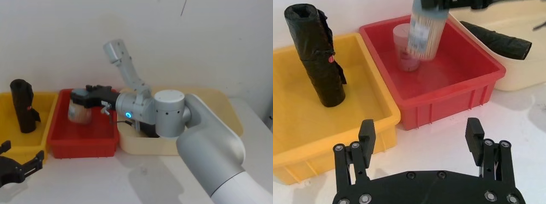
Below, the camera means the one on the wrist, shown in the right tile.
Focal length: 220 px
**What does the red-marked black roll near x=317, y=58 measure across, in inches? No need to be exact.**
Looks like 2 inches.

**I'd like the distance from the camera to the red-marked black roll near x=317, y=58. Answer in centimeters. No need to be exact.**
31 centimeters from the camera.

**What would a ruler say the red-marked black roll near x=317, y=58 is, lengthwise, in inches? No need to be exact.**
Around 7 inches long.

